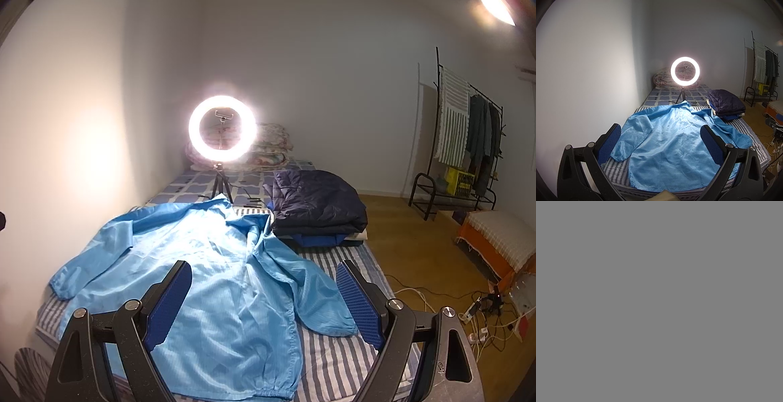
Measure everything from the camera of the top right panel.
The large light-blue coat seen at (671, 139) is how far from the camera?
[A] 504 millimeters
[B] 2302 millimeters
[C] 236 millimeters
[D] 1077 millimeters
Answer: A
Let me know whether the small tripod seen at (685, 73) is farther from the camera than 370 millimeters.
[A] Yes
[B] No
Answer: A
Q: distance between the large light-blue coat seen at (671, 139) and the point at (675, 51)?
[A] 1693 millimeters
[B] 378 millimeters
[C] 179 millimeters
[D] 800 millimeters
Answer: A
Can you tell if the point at (599, 86) is more than 200 millimeters away from the camera?
[A] Yes
[B] No
Answer: A
Estimate the camera's range to the striped bed seen at (616, 170).
[A] 486 millimeters
[B] 320 millimeters
[C] 211 millimeters
[D] 139 millimeters
Answer: B
Next, the distance between the striped bed seen at (616, 170) and the small tripod seen at (685, 73).
[A] 883 millimeters
[B] 596 millimeters
Answer: A
